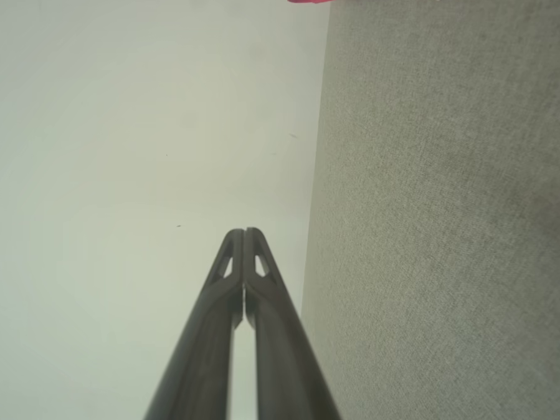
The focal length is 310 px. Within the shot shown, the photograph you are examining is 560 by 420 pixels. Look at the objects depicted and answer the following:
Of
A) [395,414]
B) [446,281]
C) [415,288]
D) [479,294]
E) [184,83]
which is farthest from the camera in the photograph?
[184,83]

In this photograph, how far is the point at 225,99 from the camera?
479 millimetres

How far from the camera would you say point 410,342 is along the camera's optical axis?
222 mm

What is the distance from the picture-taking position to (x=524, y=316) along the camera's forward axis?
13.9 centimetres

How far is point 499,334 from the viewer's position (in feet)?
0.494

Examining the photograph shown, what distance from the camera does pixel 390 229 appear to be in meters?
0.245

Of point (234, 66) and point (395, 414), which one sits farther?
point (234, 66)

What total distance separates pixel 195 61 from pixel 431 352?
461mm

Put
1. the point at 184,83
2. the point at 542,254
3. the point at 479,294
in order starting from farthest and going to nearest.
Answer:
the point at 184,83 > the point at 479,294 > the point at 542,254

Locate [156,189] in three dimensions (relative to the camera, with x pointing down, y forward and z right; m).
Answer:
(-0.037, 0.518, -0.216)

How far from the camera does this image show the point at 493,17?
0.504 ft

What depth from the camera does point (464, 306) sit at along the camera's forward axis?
0.564ft

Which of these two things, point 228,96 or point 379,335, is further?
point 228,96

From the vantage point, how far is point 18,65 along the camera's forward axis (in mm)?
409

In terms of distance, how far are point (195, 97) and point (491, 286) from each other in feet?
1.457

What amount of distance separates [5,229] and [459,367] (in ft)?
2.111

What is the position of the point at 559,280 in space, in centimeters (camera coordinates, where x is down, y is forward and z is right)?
(2.8, 12.5, 11.2)

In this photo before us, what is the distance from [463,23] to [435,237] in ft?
0.387

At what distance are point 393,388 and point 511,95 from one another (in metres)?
0.219

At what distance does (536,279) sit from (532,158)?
2.03 inches

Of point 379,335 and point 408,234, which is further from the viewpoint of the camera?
point 379,335

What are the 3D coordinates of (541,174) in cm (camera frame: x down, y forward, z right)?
(-1.5, 13.2, 10.8)

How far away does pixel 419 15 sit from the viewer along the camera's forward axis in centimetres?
20.8
